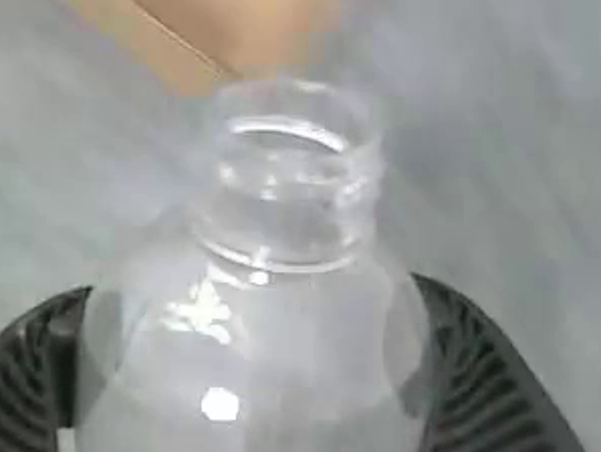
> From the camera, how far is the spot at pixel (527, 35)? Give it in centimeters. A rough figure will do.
Its depth is about 26 centimeters.
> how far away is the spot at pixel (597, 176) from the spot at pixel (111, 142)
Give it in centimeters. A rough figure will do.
I get 14 centimeters.
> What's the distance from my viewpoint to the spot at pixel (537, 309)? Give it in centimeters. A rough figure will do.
It's 27 centimeters away.
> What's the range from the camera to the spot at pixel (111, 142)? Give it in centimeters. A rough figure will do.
Roughly 24 centimeters from the viewpoint.
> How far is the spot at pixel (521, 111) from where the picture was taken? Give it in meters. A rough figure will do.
It's about 0.27 meters away.
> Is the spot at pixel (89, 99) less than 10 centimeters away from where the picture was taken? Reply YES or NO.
NO
